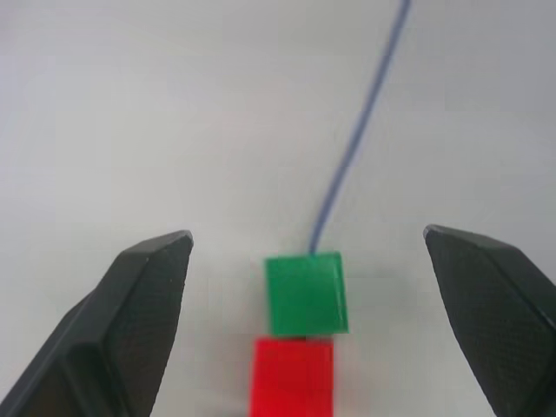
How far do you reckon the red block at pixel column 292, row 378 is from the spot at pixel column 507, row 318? Best guess: 66 mm.
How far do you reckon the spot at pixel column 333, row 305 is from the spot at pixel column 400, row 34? Best guess: 145 mm.
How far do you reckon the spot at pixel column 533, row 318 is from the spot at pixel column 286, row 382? Best guess: 73 mm.
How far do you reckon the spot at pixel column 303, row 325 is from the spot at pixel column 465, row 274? Best guess: 55 mm.
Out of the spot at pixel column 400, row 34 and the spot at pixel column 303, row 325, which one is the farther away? The spot at pixel column 400, row 34 is further.
